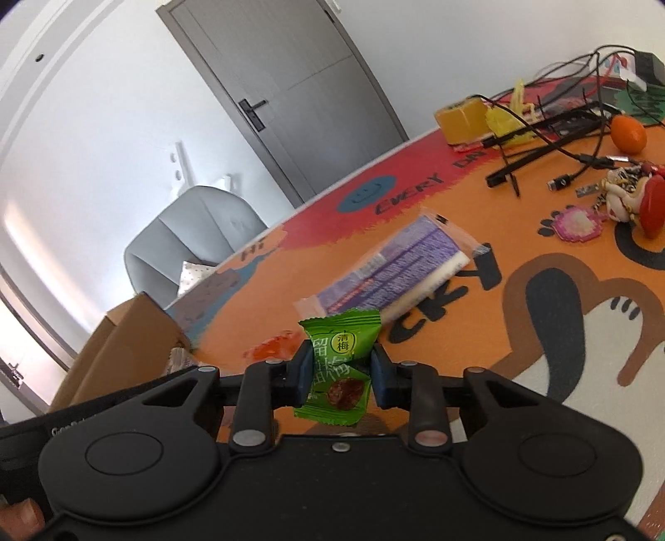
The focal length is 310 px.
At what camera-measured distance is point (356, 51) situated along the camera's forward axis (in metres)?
1.561

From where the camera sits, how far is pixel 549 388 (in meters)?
0.124

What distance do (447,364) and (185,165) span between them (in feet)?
6.519

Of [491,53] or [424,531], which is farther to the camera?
[491,53]

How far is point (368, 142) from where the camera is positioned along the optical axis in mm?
1886

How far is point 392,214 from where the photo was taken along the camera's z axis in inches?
13.76

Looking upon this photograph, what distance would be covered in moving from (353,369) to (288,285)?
0.238m

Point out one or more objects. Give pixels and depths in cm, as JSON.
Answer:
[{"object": "green plum candy packet", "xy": [339, 366], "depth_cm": 13.0}]

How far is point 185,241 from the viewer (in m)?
0.945

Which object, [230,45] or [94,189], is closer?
[230,45]

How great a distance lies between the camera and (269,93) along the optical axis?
5.307 feet

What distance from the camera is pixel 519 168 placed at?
276 millimetres

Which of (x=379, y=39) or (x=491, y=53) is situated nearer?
(x=491, y=53)

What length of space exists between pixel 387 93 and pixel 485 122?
159.6cm

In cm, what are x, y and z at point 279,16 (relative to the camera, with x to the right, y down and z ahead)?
(-38.0, -156.6, 137.7)

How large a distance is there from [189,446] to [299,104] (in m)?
1.970

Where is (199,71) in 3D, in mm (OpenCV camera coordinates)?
(-865, -1235, 1453)

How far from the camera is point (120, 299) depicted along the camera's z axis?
2.034 m
